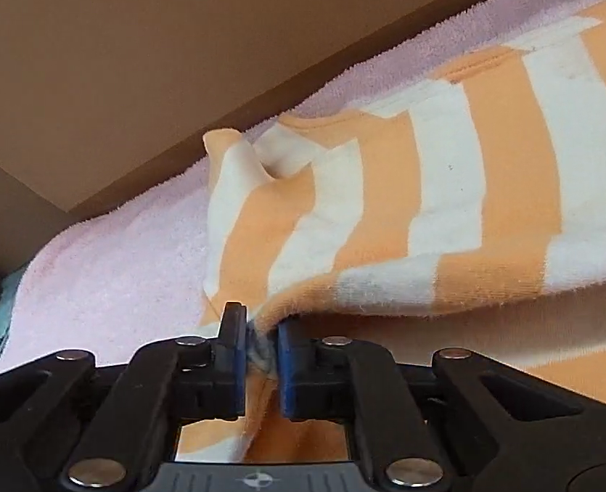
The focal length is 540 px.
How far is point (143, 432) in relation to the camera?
2.57 inches

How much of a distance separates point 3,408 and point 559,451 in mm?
76

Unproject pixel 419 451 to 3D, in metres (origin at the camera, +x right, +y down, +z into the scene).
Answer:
(0.015, 0.026, 0.063)

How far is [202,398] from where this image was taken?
0.097 meters

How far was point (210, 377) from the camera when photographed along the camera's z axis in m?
0.100

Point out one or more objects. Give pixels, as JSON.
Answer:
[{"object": "striped garment", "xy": [509, 175]}]

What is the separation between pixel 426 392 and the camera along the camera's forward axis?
0.090 m

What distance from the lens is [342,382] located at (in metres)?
0.098

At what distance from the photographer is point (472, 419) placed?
7.3 centimetres

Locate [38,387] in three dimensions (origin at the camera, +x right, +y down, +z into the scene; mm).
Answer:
(-40, 23, 75)

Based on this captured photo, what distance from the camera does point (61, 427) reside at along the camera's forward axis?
6.8cm

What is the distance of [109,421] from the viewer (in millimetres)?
67
